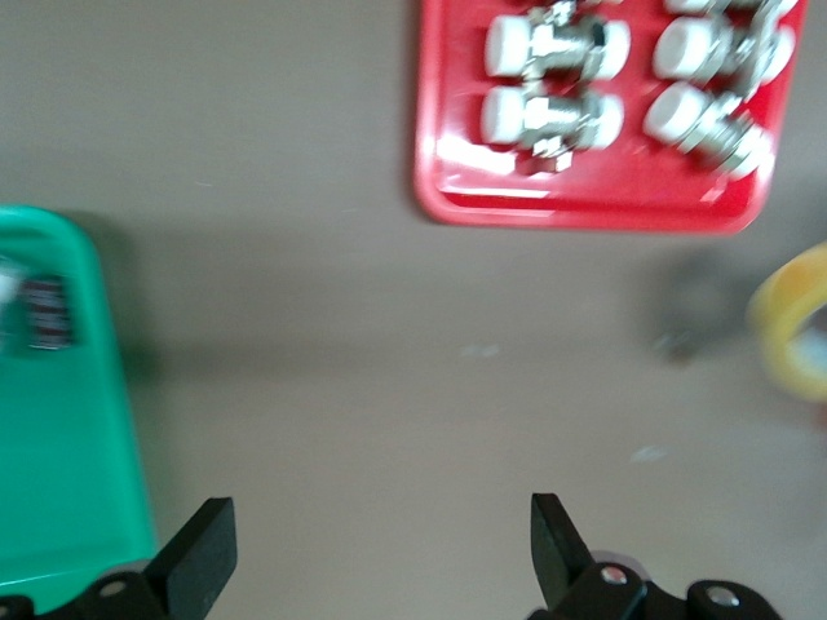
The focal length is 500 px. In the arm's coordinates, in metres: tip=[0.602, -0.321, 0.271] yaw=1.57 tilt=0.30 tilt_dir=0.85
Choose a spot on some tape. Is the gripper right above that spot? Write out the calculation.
Tape: pixel (788, 309)
Where the gripper would land: (331, 300)
Offset right in the image ~ 0.322 m
Offset up in the image ~ 0.004 m
Image right, in the arm's axes = (cos(yaw), sin(yaw)) = (cos(1.57), sin(1.57)) = (0.001, 1.000)
Image up, in the arm's axes = (-sin(yaw), cos(yaw)) = (-1.000, 0.001)
Move = offset right * image right + offset up * image up = 0.322 * (0.001, 1.000) + 0.004 * (-1.000, 0.001) = (-0.004, 0.322) m
Target = tip + move = (0.602, -0.321) + (-0.004, 0.322) = (0.598, 0.001) m
Length of the move = sqrt((-0.004)**2 + 0.322**2) = 0.322 m
Lined up (within 0.02 m)? 0.322 >= 0.02, so no
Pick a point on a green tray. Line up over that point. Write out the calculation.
Green tray: pixel (75, 519)
Where the gripper would land: (331, 300)
Offset right in the image ~ -0.227 m
Offset up in the image ~ -0.172 m
Image right, in the arm's axes = (cos(yaw), sin(yaw)) = (cos(1.57), sin(1.57)) = (0.001, 1.000)
Image up, in the arm's axes = (-sin(yaw), cos(yaw)) = (-1.000, 0.001)
Move = offset right * image right + offset up * image up = -0.227 * (0.001, 1.000) + (-0.172) * (-1.000, 0.001) = (0.172, -0.227) m
Target = tip + move = (0.602, -0.321) + (0.172, -0.227) = (0.774, -0.548) m
Length of the move = sqrt(0.172**2 + (-0.227)**2) = 0.285 m
Lined up already (within 0.02 m)? 0.285 >= 0.02, so no
